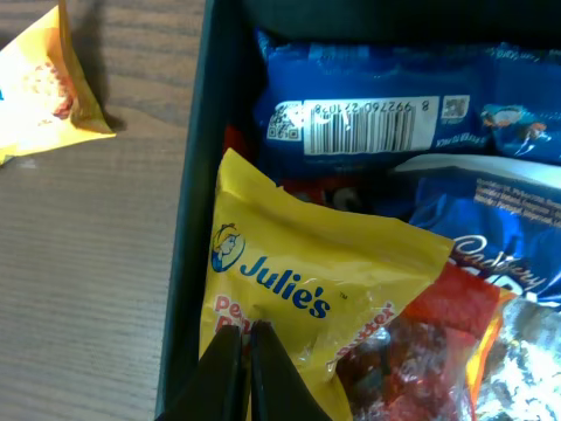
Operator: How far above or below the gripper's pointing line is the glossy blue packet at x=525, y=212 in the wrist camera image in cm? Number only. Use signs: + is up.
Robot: +2.6
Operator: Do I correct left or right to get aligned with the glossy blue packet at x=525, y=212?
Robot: right
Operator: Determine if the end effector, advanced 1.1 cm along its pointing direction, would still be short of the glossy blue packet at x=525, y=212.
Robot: Yes
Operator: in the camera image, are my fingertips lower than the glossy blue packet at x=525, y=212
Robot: Yes
